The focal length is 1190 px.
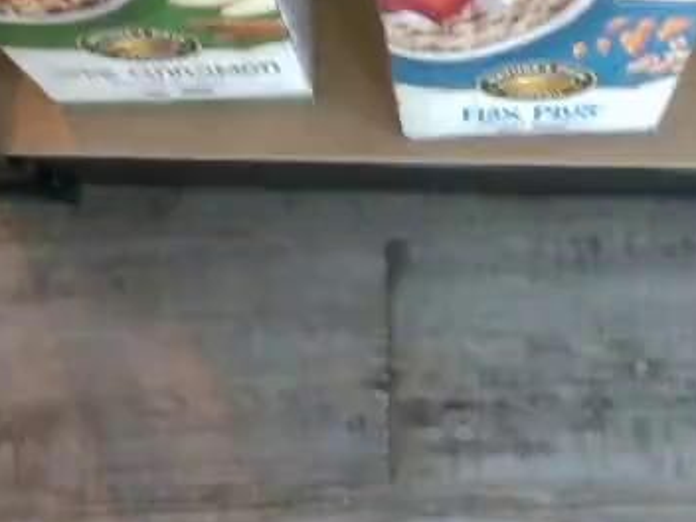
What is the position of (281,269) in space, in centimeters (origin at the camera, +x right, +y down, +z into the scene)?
(-3.6, 0.5, 66.2)

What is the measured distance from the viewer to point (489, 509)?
0.629 metres

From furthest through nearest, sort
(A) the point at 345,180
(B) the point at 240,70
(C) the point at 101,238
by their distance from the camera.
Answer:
(C) the point at 101,238 → (A) the point at 345,180 → (B) the point at 240,70

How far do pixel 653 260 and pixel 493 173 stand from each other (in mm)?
109

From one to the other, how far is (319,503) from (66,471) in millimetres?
137

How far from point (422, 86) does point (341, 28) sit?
105 millimetres

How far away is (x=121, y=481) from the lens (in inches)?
25.78

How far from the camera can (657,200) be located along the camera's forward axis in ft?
2.114

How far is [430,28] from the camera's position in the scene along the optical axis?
451 millimetres

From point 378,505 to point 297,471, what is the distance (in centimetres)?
4.7

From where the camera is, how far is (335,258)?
0.660m

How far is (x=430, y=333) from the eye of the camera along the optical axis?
2.123 feet

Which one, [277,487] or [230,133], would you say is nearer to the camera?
[230,133]

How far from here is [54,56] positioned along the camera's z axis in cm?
53.1

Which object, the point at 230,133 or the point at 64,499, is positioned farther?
the point at 64,499

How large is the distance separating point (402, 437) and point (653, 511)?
0.140 metres

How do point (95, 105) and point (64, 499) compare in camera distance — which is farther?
point (64, 499)

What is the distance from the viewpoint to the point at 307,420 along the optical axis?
0.648 m

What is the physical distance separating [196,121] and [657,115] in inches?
8.77

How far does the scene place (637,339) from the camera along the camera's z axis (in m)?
0.634

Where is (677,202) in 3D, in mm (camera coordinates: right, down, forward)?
(181, -32, 643)

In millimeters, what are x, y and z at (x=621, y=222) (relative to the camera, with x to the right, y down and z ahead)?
(151, -21, 645)

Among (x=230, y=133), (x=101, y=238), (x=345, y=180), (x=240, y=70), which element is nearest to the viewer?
(x=240, y=70)
